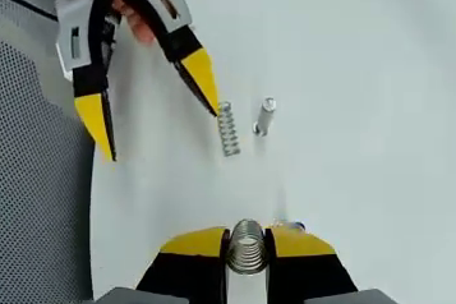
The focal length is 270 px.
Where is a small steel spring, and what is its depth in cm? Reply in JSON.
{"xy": [229, 136], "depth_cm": 26.0}
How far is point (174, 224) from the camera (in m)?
0.226
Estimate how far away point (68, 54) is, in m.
0.162
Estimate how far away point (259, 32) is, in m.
0.319
